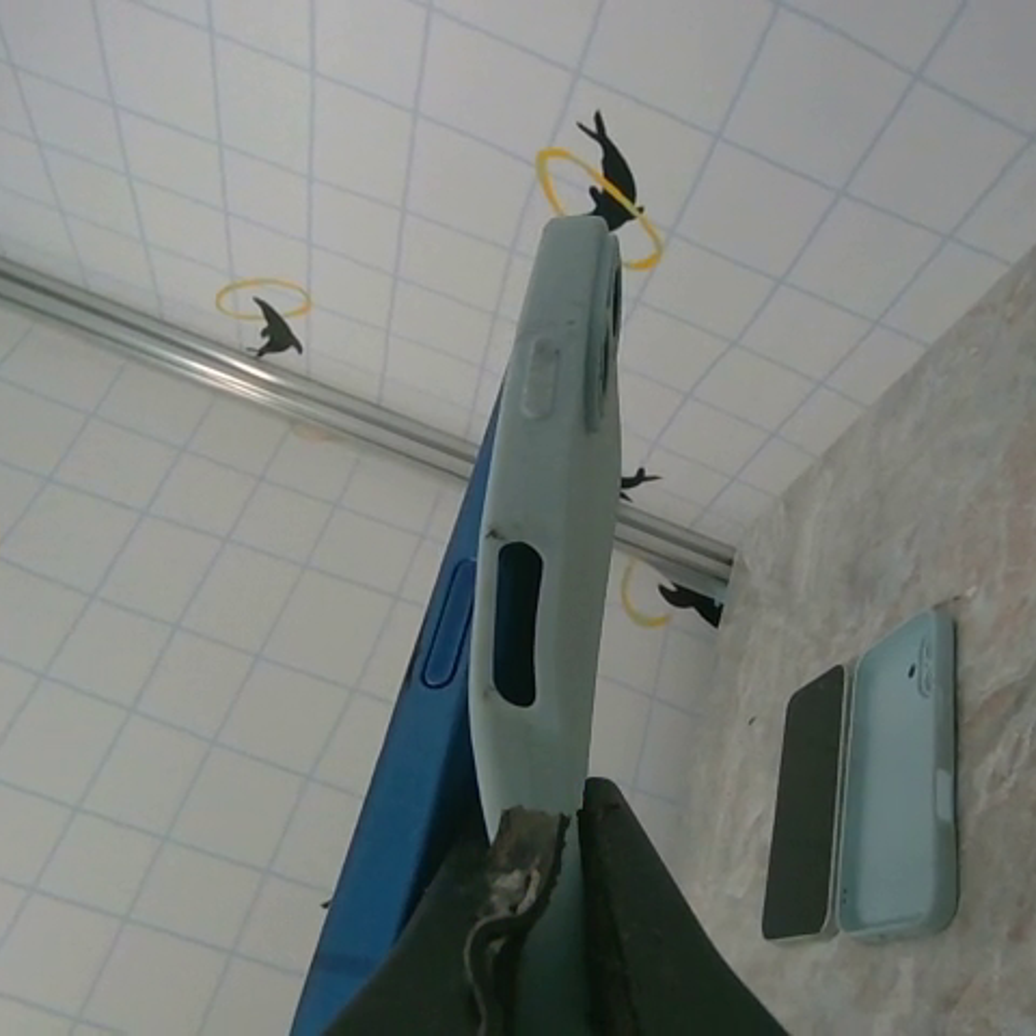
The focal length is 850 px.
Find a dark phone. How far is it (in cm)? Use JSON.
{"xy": [797, 911], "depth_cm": 42.9}
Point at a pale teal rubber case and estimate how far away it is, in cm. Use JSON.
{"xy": [898, 857], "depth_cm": 37.6}
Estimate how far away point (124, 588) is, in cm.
72.7
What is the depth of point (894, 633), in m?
0.445
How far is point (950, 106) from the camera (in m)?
0.441
